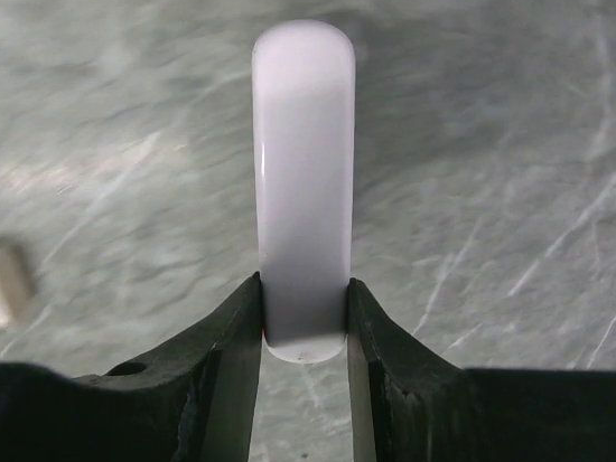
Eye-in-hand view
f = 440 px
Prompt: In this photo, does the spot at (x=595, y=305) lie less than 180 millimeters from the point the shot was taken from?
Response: no

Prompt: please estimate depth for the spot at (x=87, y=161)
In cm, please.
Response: 17.7

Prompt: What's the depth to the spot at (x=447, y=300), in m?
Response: 0.237

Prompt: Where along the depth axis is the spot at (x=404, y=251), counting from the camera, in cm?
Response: 21.7

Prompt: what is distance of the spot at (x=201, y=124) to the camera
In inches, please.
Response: 6.9

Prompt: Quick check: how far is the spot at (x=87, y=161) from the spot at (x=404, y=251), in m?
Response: 0.146

